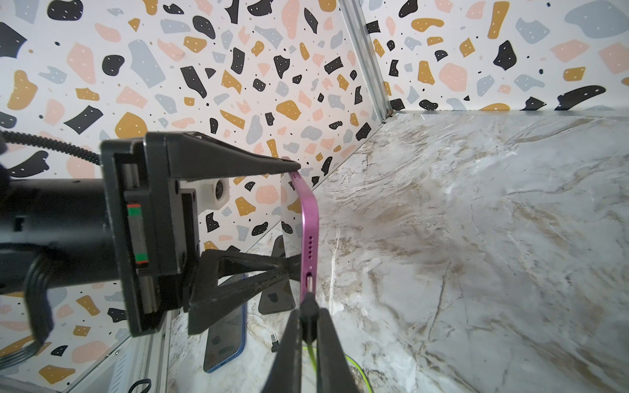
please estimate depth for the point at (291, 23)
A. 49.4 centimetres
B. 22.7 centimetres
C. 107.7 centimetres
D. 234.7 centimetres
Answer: A.
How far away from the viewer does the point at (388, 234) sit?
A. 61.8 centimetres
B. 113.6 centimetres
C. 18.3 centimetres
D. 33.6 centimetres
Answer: D.
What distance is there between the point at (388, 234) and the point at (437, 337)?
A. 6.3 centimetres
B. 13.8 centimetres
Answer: B.
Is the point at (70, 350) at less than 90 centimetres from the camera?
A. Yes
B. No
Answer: A.
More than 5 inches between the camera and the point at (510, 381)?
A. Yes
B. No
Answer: A.
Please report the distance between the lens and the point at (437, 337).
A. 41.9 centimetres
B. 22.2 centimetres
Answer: B.
